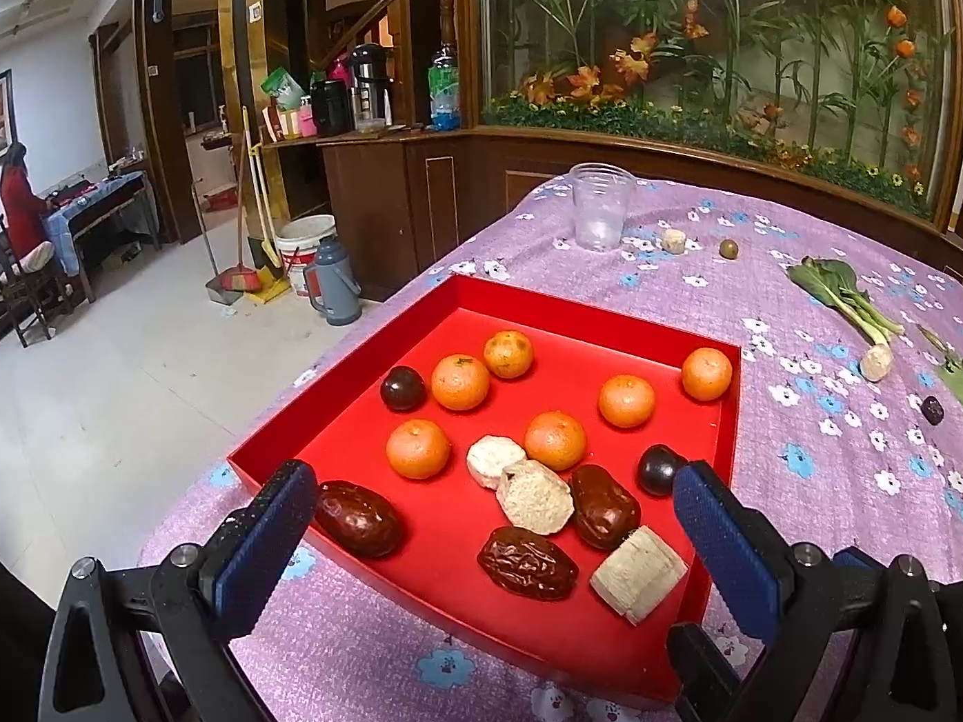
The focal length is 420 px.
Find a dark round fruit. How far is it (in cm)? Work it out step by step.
Pixel: (403, 389)
Edge pixels: (403, 366), (403, 412)
Apparent size = 412 - 366 = 46 px
Real size ≈ 2.9 cm
Depth = focal length × real size / apparent size = 420 × 2.9 / 46 = 26.5 cm
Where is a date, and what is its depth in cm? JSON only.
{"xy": [518, 560], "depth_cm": 16.2}
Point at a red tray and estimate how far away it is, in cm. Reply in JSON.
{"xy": [338, 426], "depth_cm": 25.1}
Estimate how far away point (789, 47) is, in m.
0.87
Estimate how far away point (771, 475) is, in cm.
21.0
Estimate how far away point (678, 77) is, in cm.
109.0
